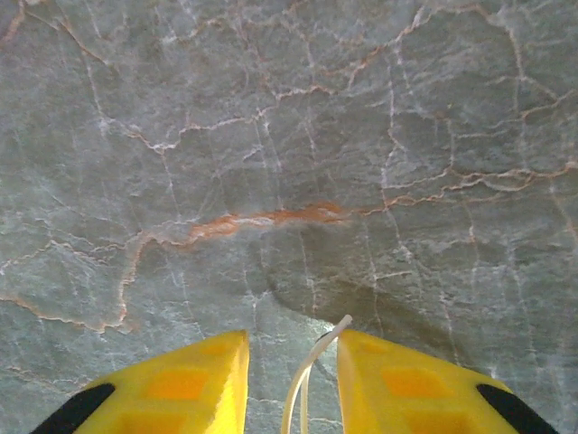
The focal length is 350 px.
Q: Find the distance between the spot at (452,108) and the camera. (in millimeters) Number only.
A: 77
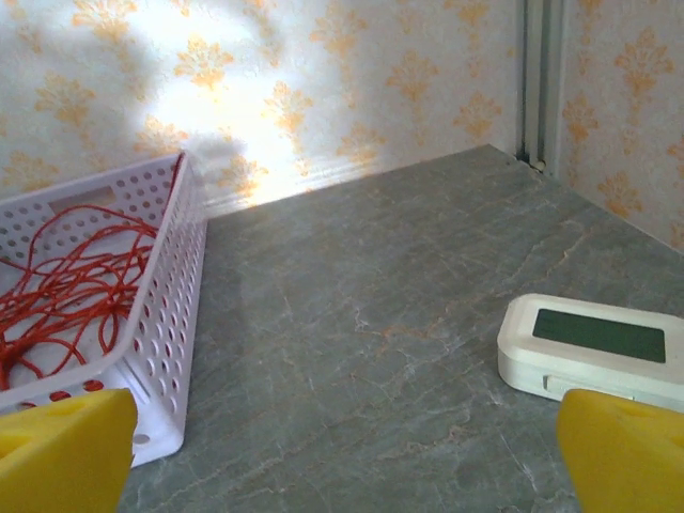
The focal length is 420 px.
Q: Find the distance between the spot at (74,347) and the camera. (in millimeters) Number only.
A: 312
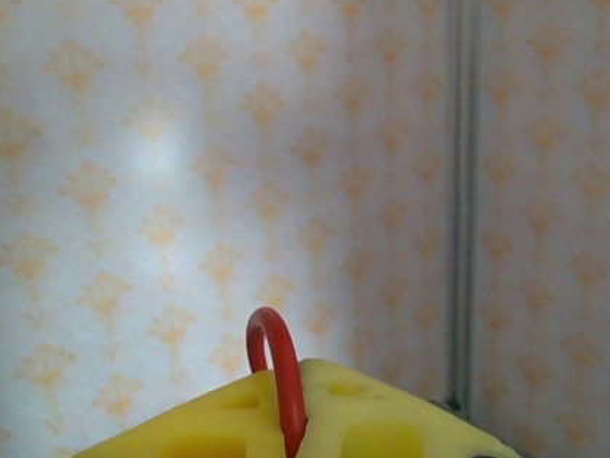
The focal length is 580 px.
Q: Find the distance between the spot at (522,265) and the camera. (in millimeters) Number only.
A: 875
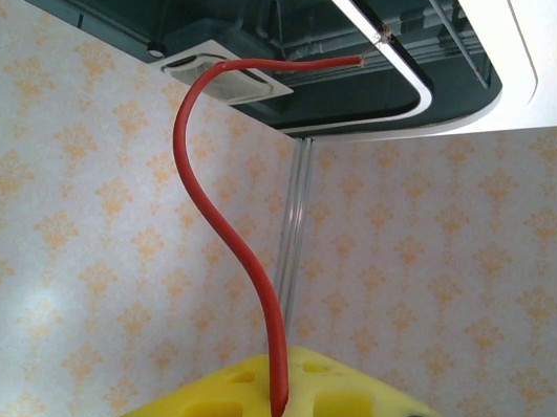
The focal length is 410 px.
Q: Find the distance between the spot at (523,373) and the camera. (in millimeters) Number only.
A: 620
